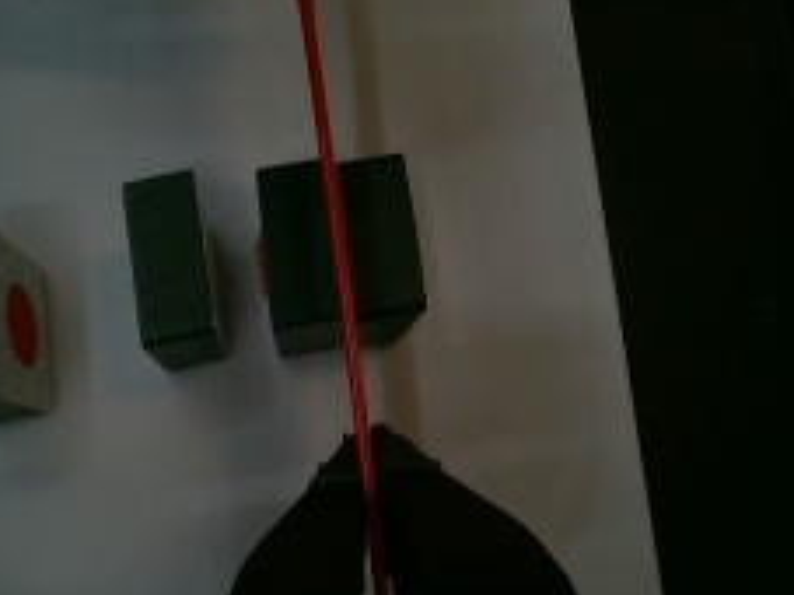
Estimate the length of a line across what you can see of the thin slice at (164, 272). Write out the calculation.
True span ≈ 1.9 cm
Opposite edges: (135, 276), (215, 266)
Span in the image = √((215 - 135)² + (276 - 266)²) = 81 px
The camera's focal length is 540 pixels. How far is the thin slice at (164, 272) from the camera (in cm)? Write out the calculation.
Distance = focal length · true span / span in the image = 540 · 1.9 / 81 = 12.7 cm
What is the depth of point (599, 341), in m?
0.174
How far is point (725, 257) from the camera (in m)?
0.183
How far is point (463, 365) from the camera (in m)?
0.170
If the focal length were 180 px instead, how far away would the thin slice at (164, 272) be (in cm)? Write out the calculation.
Distance = focal length · true span / span in the image = 180 · 1.9 / 81 = 4.2 cm
